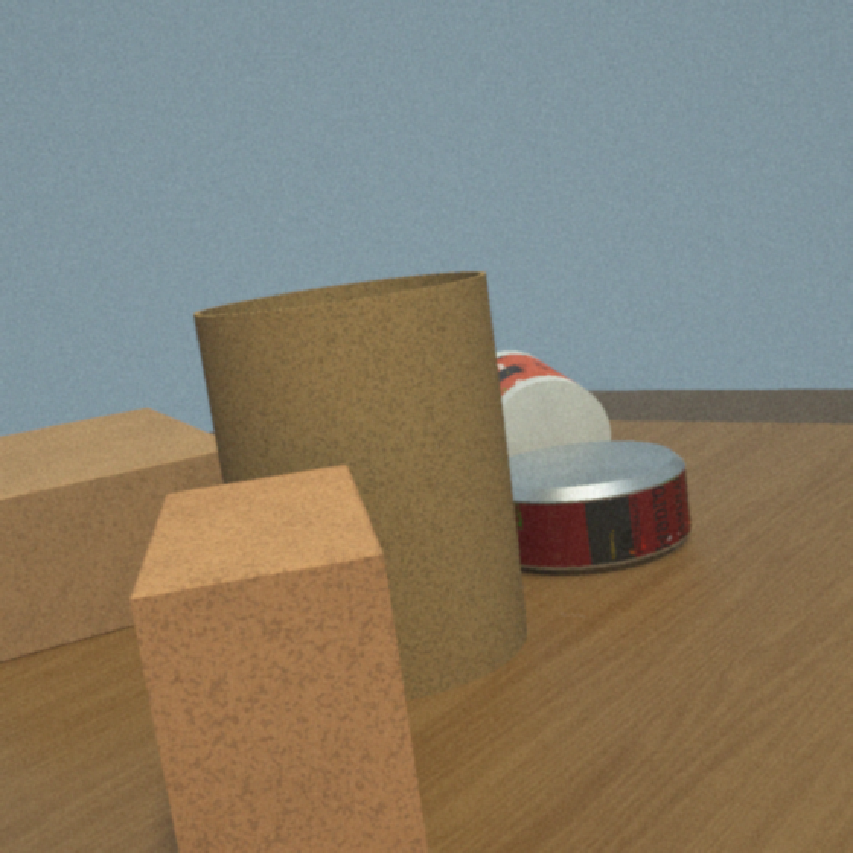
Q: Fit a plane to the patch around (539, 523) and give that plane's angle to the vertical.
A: 0 deg.
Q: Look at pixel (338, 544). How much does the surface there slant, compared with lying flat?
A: 0 deg.
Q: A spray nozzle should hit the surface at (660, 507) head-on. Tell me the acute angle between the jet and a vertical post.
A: 90 deg.
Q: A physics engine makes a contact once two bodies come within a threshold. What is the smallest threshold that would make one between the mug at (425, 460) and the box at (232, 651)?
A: 1.5 cm.
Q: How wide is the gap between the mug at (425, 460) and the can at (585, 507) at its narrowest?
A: 2.7 cm.
